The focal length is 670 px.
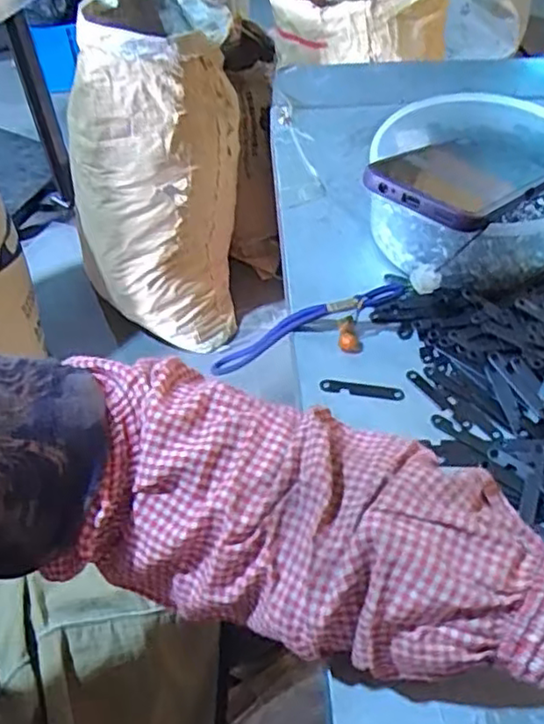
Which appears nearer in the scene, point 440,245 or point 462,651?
point 462,651

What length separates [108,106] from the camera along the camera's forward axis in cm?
108.4

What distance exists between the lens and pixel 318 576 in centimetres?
28.5

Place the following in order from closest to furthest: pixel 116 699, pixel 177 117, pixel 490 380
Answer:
pixel 490 380
pixel 116 699
pixel 177 117

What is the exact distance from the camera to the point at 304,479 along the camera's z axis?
301mm

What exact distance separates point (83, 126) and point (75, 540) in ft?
3.200

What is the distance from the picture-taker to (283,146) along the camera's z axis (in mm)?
587

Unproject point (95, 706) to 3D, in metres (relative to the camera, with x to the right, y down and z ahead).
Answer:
(-0.128, 0.249, 0.487)

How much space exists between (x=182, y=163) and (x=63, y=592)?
0.873m

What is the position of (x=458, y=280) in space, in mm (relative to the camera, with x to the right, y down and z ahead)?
(130, -57, 472)

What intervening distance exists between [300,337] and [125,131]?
79.6cm

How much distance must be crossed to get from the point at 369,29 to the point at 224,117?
291 mm

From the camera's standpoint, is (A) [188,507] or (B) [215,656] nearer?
(A) [188,507]

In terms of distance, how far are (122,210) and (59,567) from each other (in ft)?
3.305

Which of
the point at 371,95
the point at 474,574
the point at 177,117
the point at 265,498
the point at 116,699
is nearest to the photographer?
the point at 474,574

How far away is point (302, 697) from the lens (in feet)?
1.982

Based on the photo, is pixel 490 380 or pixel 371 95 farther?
pixel 371 95

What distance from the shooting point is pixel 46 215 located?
166.4 cm

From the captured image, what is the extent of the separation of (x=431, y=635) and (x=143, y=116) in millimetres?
998

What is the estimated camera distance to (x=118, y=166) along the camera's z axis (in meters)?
1.171

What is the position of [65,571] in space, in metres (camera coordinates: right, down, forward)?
(-0.100, 0.101, 0.325)

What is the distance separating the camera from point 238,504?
29.9 cm

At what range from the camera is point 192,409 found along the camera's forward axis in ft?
1.057
